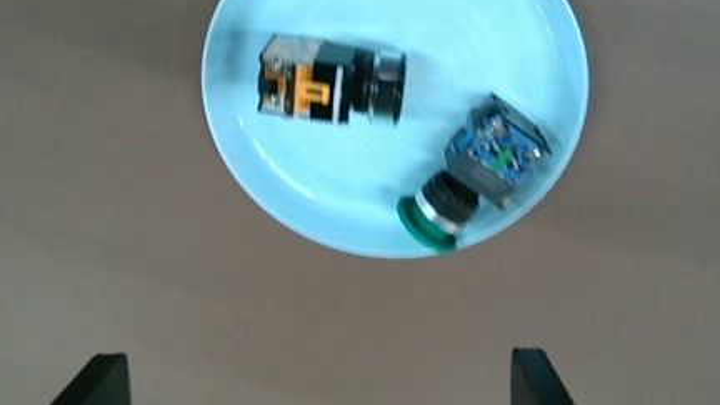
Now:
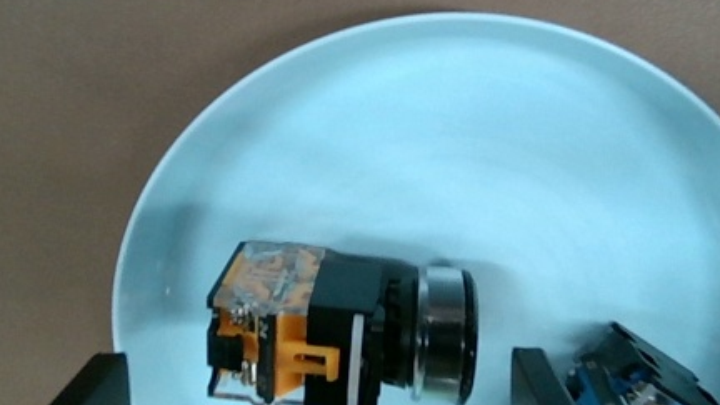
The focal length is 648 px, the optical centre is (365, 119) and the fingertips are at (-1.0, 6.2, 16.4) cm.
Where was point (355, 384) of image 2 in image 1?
[337, 106]
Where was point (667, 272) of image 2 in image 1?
[522, 63]
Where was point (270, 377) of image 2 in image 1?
[291, 102]
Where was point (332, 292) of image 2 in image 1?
[327, 56]
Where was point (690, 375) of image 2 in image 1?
[532, 124]
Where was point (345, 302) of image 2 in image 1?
[334, 60]
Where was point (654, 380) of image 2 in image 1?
[503, 117]
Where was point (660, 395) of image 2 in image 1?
[506, 124]
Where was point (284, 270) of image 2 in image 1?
[299, 47]
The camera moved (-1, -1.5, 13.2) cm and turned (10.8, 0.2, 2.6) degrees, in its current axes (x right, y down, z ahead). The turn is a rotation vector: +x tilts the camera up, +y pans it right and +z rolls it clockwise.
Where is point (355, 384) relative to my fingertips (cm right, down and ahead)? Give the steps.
Same point in image 1: (337, 106)
Lens distortion: small
Without the rotation = (337, 106) rotated by (-10.8, -0.2, -2.6) degrees = (337, 231)
Parallax in y = 231 − 384 = -153 px
Pixels from centre = 231 − 119 = 112 px
Depth = (focal length × move down − pixels from centre × move ahead) ÷ parallax = (648 × (-1.5) − 112 × 13.2) ÷ (-153) = (-972 − 1478.4) ÷ (-153) = -2450.4 ÷ (-153) = 16.0 cm
Right of the camera = (x − centre x) × depth ÷ focal length = (355 − 365) × 16.0 ÷ 648 = -0.2 cm
Down from the camera = (y − centre y) × depth ÷ focal length = (384 − 119) × 16.0 ÷ 648 = 6.5 cm
From the fingertips = (right, down, depth) − fingertips = (-0.2, 6.5, 16.0) − (-1.0, 6.2, 16.4) = (0.8, 0.3, -0.4) cm
Would closing now pinch that exact spot? yes
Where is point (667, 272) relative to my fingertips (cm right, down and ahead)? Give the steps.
Same point in image 1: (522, 63)
Lens distortion: small
Without the rotation = (522, 63) rotated by (-10.8, -0.2, -2.6) degrees = (520, 178)
Parallax in x = 520 − 667 = -147 px
Pixels from centre = 520 − 365 = 155 px
Depth = (focal length × move right − pixels from centre × move ahead) ÷ parallax = (648 × (-1) − 155 × 13.2) ÷ (-147) = (-648 − 2046) ÷ (-147) = -2694 ÷ (-147) = 18.3 cm
Right of the camera = (x − centre x) × depth ÷ focal length = (667 − 365) × 18.3 ÷ 648 = 8.5 cm
Down from the camera = (y − centre y) × depth ÷ focal length = (272 − 119) × 18.3 ÷ 648 = 4.3 cm
From the fingertips = (right, down, depth) − fingertips = (8.5, 4.3, 18.3) − (-1.0, 6.2, 16.4) = (9.5, -1.9, 1.9) cm
Would closing now pinch that exact spot? no
